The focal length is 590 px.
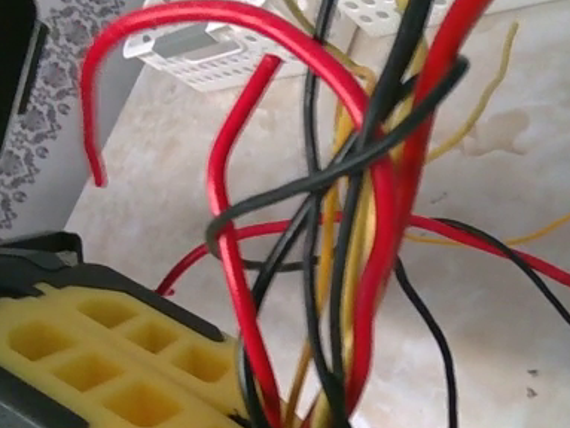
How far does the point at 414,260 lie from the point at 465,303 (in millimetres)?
42

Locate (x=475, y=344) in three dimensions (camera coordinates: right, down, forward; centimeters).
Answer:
(8.8, 6.0, 26.3)

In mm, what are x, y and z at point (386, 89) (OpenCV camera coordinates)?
(14, -17, 82)

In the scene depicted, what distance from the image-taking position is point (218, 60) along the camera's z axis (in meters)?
0.475

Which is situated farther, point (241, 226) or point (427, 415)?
point (241, 226)

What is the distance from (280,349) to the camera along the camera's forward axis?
35.1cm

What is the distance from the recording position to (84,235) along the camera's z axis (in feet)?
2.086

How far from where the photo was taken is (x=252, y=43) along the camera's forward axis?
43.1 cm

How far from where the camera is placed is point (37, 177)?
2.372ft

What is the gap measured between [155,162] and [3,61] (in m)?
0.466

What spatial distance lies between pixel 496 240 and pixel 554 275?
0.116ft

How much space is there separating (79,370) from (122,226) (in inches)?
19.24

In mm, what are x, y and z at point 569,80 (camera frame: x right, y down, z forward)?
(143, -67, 288)

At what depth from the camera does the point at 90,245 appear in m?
0.615

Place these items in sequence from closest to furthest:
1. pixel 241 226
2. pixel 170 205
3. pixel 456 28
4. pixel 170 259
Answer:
pixel 456 28, pixel 241 226, pixel 170 259, pixel 170 205

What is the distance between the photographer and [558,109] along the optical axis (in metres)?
0.285

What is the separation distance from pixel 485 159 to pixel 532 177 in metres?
0.030

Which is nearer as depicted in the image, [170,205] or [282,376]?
[282,376]

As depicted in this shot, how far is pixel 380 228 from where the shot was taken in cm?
8.7

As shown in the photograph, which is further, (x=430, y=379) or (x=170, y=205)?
(x=170, y=205)

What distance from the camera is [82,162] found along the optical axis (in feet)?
2.475

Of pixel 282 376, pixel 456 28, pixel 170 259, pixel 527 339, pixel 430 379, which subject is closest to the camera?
pixel 456 28

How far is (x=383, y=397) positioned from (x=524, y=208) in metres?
0.116
